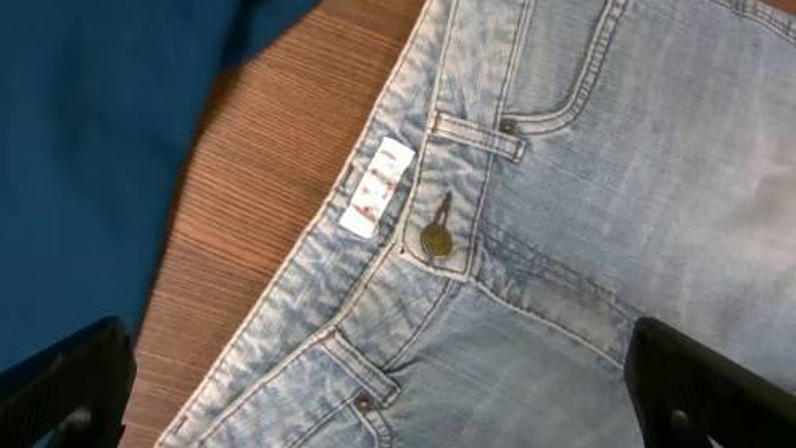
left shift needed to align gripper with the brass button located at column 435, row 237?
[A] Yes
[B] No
[B] No
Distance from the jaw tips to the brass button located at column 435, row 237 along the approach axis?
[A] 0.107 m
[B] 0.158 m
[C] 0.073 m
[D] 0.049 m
[B] 0.158 m
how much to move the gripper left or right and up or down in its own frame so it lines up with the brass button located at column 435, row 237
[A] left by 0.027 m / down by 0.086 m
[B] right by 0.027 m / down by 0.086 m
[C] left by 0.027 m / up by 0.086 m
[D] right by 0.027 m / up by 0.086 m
[B] right by 0.027 m / down by 0.086 m
